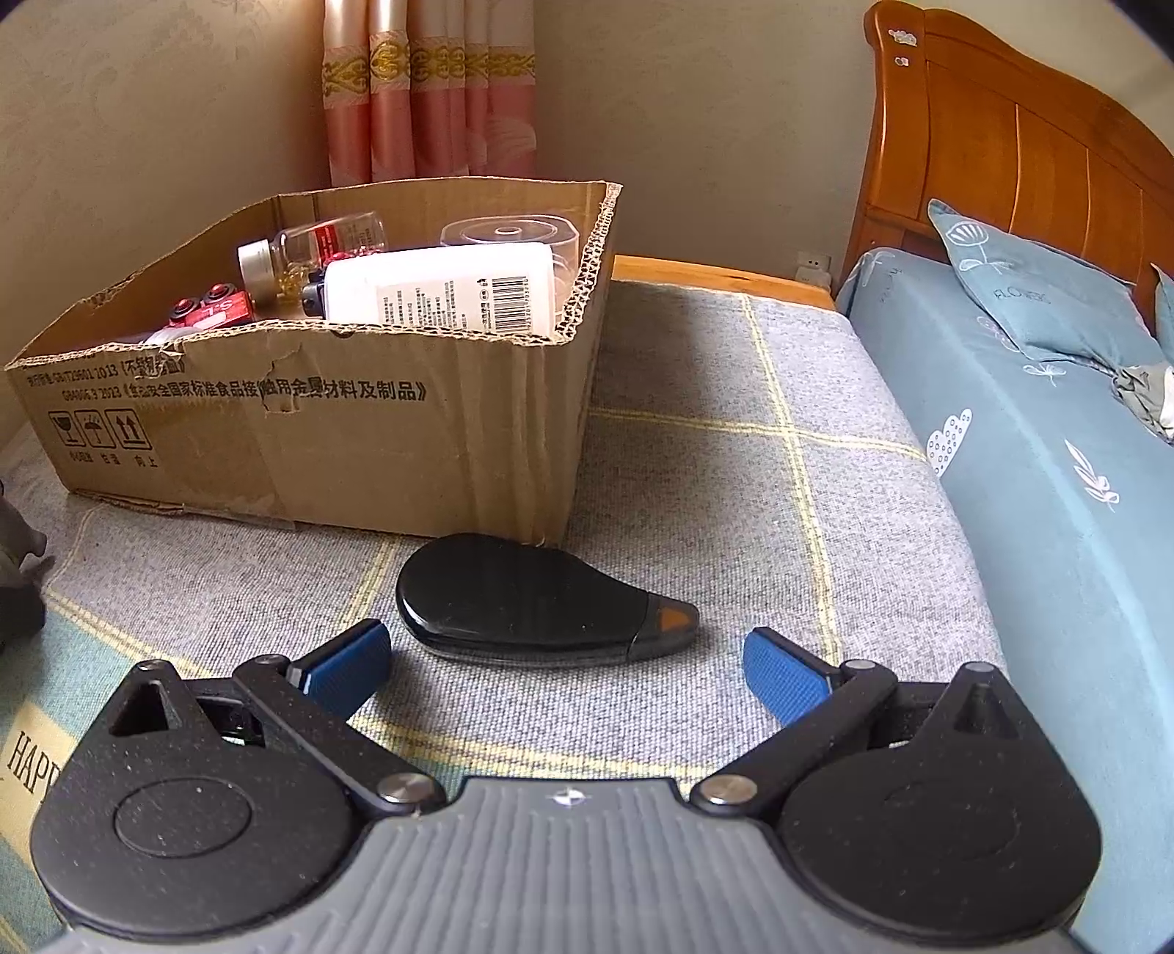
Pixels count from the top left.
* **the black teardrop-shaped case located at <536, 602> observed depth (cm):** 15.0
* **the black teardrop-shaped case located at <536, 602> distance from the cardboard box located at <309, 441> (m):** 0.081
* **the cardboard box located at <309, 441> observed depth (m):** 0.147
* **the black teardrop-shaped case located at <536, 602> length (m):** 0.087
